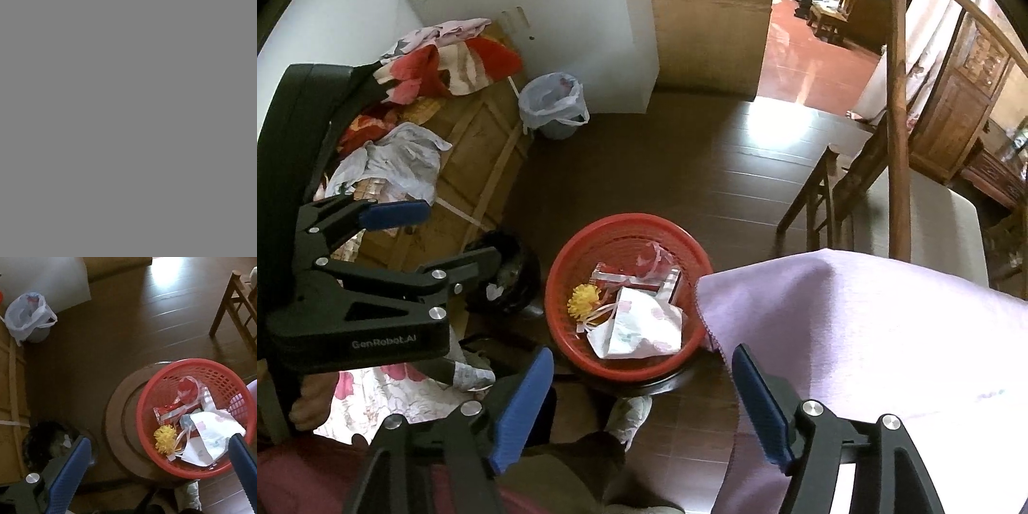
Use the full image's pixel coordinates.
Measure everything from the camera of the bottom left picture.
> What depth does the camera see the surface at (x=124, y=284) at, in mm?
1190
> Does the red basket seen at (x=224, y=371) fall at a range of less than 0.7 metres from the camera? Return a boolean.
True
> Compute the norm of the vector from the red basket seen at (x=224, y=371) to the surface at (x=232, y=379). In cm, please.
2.2
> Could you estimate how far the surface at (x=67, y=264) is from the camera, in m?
0.859
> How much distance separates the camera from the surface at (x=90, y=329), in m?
1.090
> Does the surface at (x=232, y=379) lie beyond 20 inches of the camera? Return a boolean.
False
